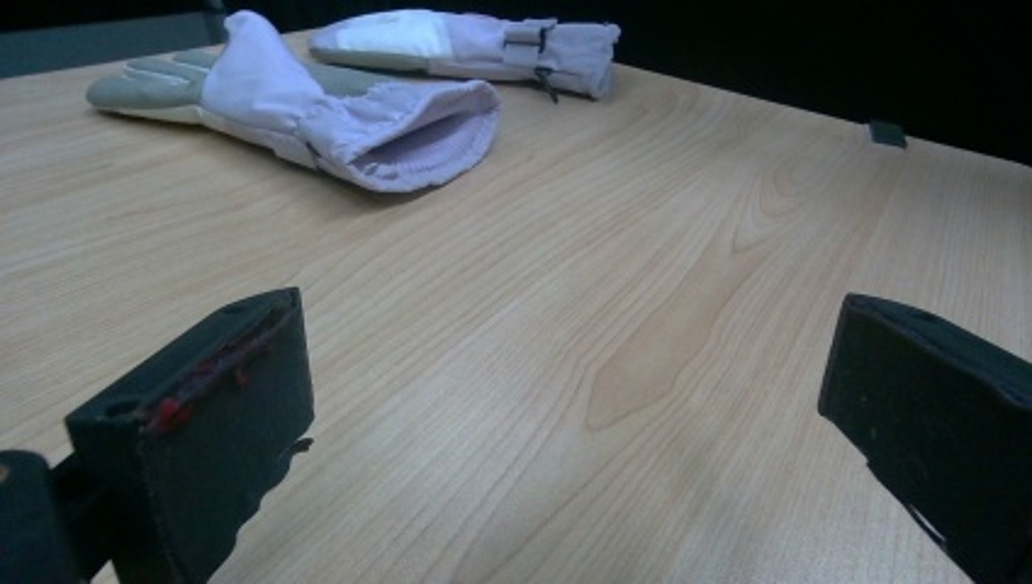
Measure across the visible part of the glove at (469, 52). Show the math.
True size ≈ 23.4 cm
Edge pixels: (310, 40), (608, 64)
Size in pixels = √((608 - 310)² + (64 - 40)²) = 299 px
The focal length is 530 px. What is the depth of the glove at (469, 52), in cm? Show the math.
Depth = focal length × true size / size in pixels = 530 × 23.4 / 299 = 41.5 cm
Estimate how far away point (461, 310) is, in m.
0.197
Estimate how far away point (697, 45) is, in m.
0.462
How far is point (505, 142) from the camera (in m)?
0.326
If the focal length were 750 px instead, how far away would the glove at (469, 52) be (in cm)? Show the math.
Depth = focal length × true size / size in pixels = 750 × 23.4 / 299 = 58.7 cm
